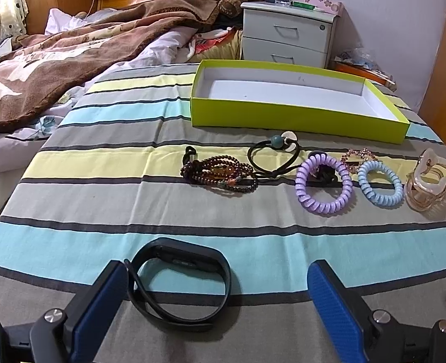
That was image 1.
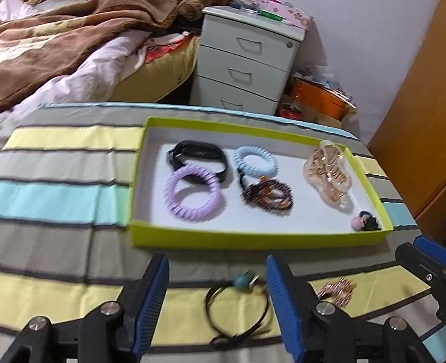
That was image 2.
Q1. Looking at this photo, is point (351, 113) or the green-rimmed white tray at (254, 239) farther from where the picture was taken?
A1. Point (351, 113).

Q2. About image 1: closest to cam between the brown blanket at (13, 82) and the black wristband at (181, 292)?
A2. The black wristband.

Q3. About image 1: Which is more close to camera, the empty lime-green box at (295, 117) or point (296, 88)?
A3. The empty lime-green box at (295, 117).

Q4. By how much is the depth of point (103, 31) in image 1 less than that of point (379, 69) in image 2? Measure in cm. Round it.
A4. 15 cm.

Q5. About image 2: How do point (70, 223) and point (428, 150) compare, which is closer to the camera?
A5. Point (70, 223).

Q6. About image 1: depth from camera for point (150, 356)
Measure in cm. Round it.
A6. Roughly 11 cm.

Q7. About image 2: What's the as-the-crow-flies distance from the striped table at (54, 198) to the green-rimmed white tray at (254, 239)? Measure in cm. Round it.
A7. Roughly 19 cm.

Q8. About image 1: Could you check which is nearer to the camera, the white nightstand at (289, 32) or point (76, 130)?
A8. Point (76, 130).

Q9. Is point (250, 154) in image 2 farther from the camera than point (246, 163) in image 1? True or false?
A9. True.

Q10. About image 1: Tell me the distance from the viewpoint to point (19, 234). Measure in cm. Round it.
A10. Roughly 16 cm.

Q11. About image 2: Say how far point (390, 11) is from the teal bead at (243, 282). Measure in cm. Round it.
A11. Roughly 150 cm.

